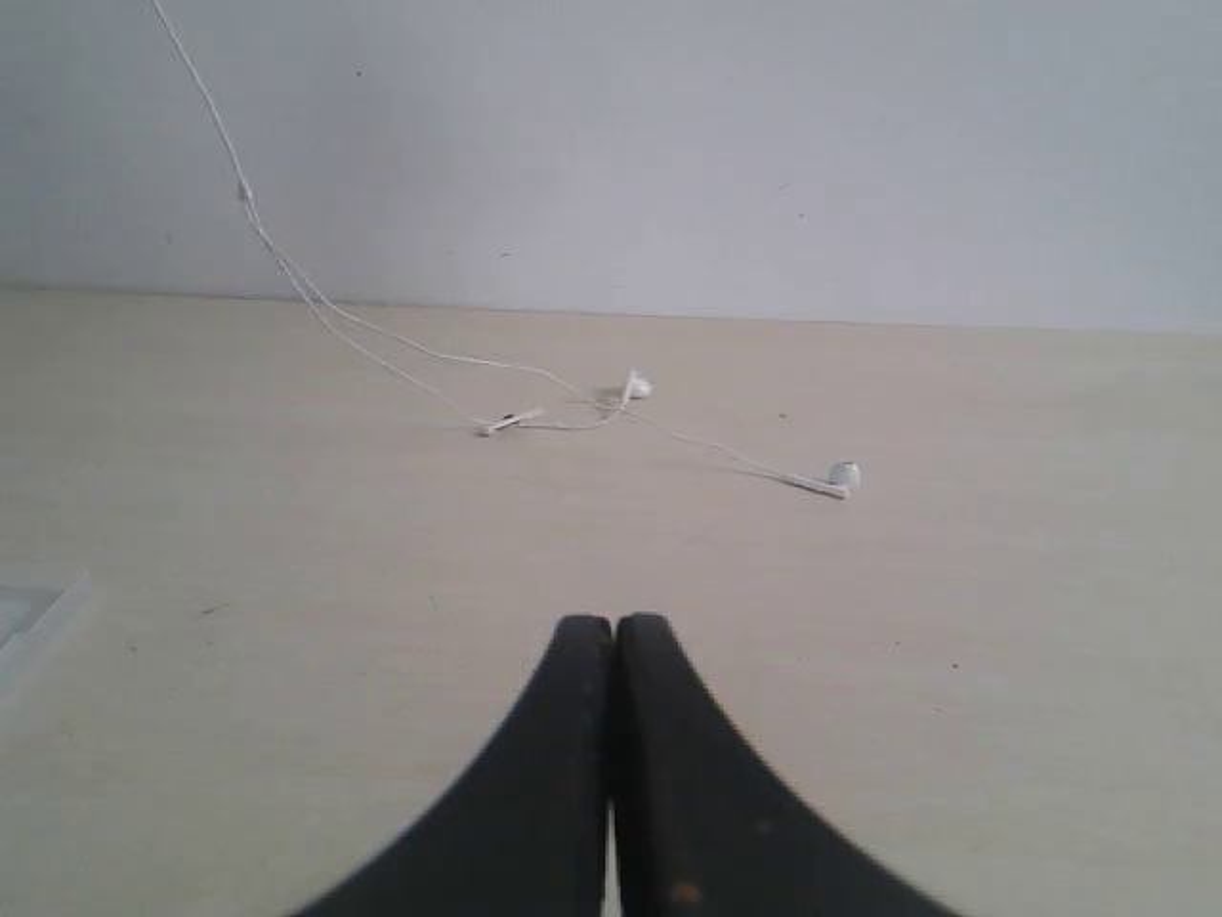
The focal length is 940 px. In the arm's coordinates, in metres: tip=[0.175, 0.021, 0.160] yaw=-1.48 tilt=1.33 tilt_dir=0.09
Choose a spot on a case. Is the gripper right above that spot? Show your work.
Case: at (37, 612)
Where the gripper would land: below the picture
Error right in the picture ≈ -0.244 m
Error up in the picture ≈ 0.216 m
Picture right, in the arm's axes = (cos(yaw), sin(yaw)) = (cos(-1.48), sin(-1.48)) = (0.091, -0.996)
Picture up, in the arm's axes = (-sin(yaw), cos(yaw)) = (0.996, 0.091)
Move = error right × picture right + error up × picture up = -0.244 × (0.091, -0.996) + 0.216 × (0.996, 0.091) = (0.193, 0.263) m
Target = tip + move = (0.175, 0.021) + (0.193, 0.263) = (0.368, 0.284) m
Distance to move = √(0.193² + 0.263²) = 0.326 m
Lined up (within 0.02 m)? 0.326 ≥ 0.02, so no
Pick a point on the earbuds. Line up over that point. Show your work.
Earbuds: at (841, 476)
Where the gripper would land: below the picture
Error right in the picture ≈ 0.132 m
Error up in the picture ≈ 0.327 m
Picture right, in the arm's axes = (cos(yaw), sin(yaw)) = (cos(-1.48), sin(-1.48)) = (0.091, -0.996)
Picture up, in the arm's axes = (-sin(yaw), cos(yaw)) = (0.996, 0.091)
Move = error right × picture right + error up × picture up = 0.132 × (0.091, -0.996) + 0.327 × (0.996, 0.091) = (0.338, -0.102) m
Target = tip + move = (0.175, 0.021) + (0.338, -0.102) = (0.513, -0.081) m
Distance to move = √(0.338² + (-0.102)²) = 0.353 m
Lined up already (within 0.02 m)? 0.353 ≥ 0.02, so no
